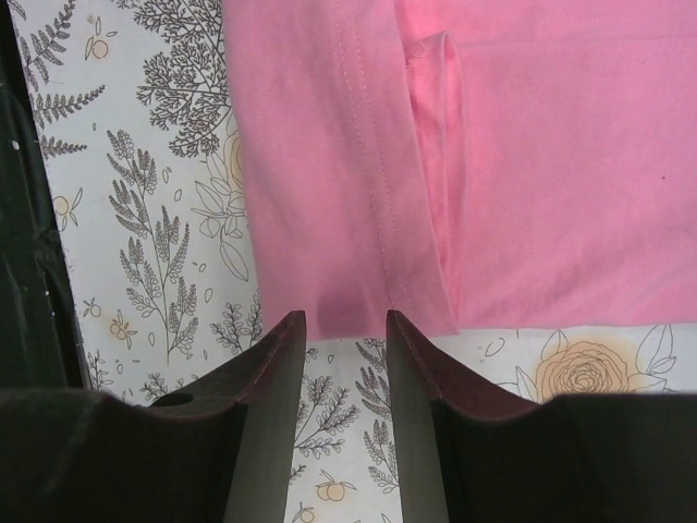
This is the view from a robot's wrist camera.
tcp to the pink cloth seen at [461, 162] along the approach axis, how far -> about 63 millimetres
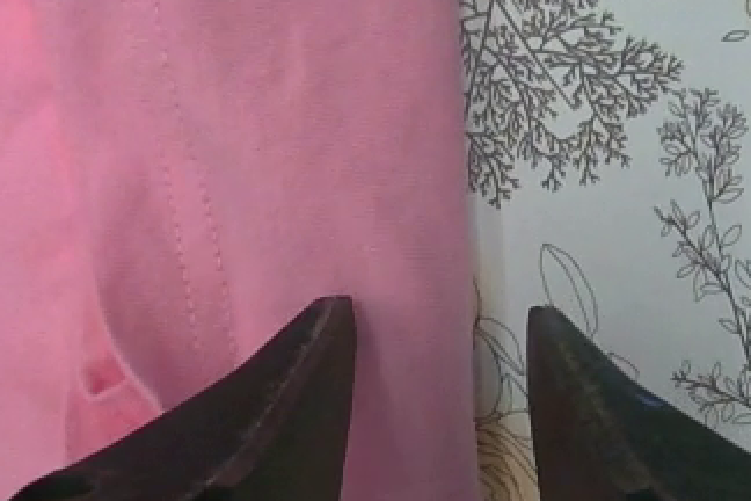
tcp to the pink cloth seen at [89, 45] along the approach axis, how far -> about 31 millimetres
